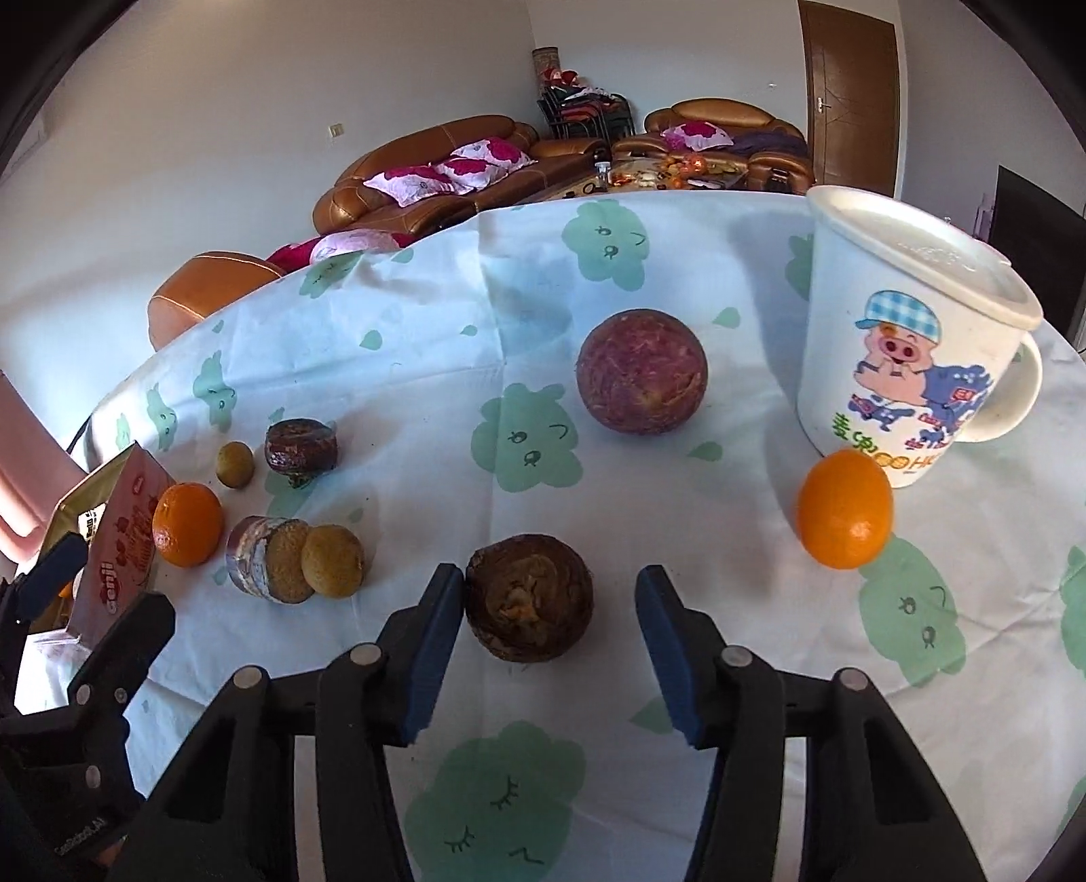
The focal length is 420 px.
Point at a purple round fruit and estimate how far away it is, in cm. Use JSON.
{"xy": [642, 372], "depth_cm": 13.8}
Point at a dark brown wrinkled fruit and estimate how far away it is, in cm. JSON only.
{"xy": [528, 598], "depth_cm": 10.9}
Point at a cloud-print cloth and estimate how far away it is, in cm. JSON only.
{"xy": [421, 353], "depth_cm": 21.5}
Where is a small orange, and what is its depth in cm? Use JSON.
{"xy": [846, 509], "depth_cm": 10.4}
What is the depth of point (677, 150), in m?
2.360
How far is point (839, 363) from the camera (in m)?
0.116
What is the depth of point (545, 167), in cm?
229.2
